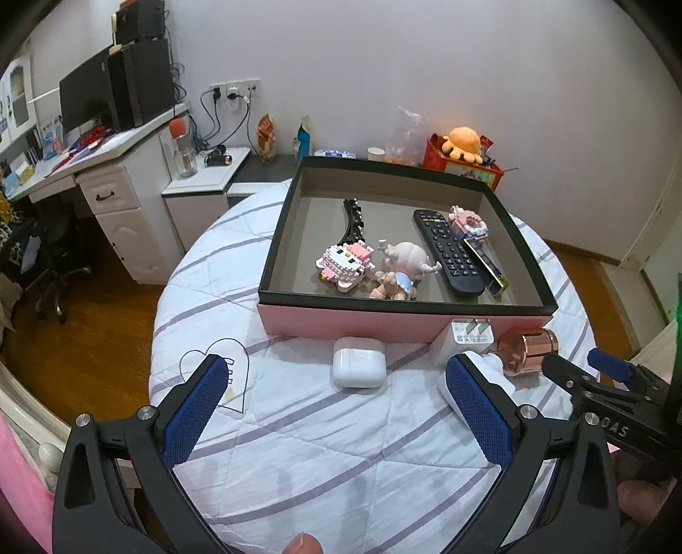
Query: Identify whichever of the white charger plug at (467, 339) and the pink block toy at (469, 222) lies farther from the camera.
Result: the pink block toy
Query: Depth reading at the rose-gold cylinder at (526, 351), in m?
Result: around 0.179 meters
Query: Find the depth of the small doll at (402, 269). Report lengths in m.
Result: around 0.241 meters
Query: Determine the distance from the black remote control at (447, 250) to the black hair clip at (353, 219). Report lengths in m.
Result: around 0.118 meters
